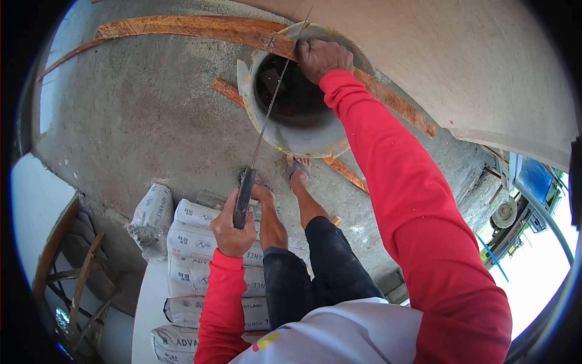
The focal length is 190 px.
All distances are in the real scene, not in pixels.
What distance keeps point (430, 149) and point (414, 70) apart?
67.2 centimetres

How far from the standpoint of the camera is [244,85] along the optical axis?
1.082 feet

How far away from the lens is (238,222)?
0.307 metres

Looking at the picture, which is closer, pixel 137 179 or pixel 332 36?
pixel 332 36

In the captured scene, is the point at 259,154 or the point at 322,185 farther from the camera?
the point at 322,185

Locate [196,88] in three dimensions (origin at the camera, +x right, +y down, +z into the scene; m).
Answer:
(-0.408, -0.383, 0.610)

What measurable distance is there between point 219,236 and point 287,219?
2.675 feet

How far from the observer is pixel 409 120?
0.396 metres

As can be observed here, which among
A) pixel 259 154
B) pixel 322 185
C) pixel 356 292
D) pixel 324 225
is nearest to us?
pixel 356 292

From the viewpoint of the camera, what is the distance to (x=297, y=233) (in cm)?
117.1

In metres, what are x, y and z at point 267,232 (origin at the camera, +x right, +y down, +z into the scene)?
(-0.111, 0.194, 0.700)

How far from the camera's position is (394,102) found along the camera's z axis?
14.22 inches

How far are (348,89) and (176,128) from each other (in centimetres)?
74.9

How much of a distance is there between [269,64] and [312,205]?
562mm

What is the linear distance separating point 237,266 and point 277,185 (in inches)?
25.57

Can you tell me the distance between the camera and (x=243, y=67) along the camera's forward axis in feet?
1.011

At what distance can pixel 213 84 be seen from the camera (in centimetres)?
60.6

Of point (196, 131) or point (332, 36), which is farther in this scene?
point (196, 131)

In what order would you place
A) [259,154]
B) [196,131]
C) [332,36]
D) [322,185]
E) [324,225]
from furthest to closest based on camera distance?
[322,185], [259,154], [196,131], [324,225], [332,36]

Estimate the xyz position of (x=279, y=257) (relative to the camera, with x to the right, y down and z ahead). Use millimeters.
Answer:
(-57, 245, 576)

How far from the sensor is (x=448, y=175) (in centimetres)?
121.7

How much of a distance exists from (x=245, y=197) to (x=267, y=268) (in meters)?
0.379

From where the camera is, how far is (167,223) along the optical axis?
0.710 metres
